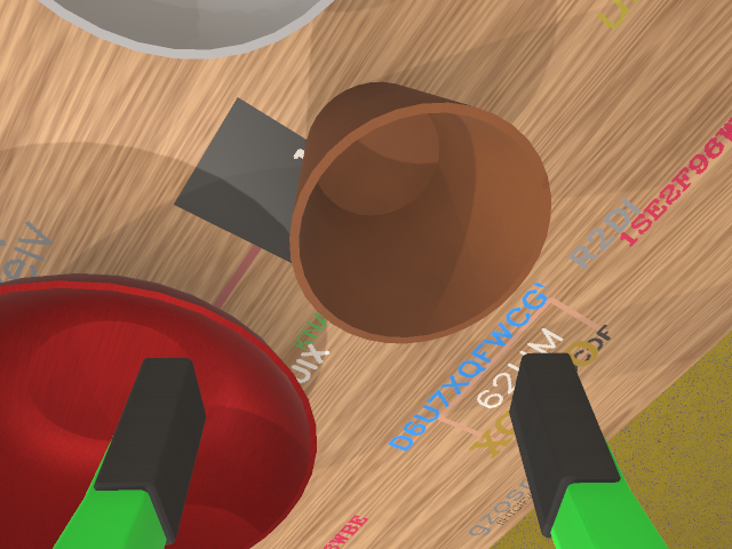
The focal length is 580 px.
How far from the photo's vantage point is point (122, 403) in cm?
30.1

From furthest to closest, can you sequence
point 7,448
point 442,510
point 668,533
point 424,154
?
point 668,533 → point 442,510 → point 7,448 → point 424,154

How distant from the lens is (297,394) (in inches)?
9.87

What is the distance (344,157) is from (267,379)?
11.2 cm

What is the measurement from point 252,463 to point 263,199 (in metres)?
0.143

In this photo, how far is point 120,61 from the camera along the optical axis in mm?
220

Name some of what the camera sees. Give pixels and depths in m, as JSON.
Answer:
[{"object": "cup", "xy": [414, 213], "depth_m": 0.266}, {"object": "bowl", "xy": [89, 383], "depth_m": 0.290}]

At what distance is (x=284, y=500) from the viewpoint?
0.958ft

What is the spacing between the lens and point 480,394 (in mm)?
357

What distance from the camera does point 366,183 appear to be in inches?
10.32

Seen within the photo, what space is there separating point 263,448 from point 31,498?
0.121 meters

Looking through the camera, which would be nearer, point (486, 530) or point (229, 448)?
point (229, 448)

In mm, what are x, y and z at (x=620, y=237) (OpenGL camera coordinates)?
(137, 20, -313)

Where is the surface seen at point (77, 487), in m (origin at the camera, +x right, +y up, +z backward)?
(-0.154, -0.114, -0.310)

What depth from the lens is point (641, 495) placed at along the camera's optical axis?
1.735m

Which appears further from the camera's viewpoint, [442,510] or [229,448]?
[442,510]

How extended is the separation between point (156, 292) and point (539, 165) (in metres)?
0.141

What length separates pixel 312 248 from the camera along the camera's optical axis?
21.4 centimetres
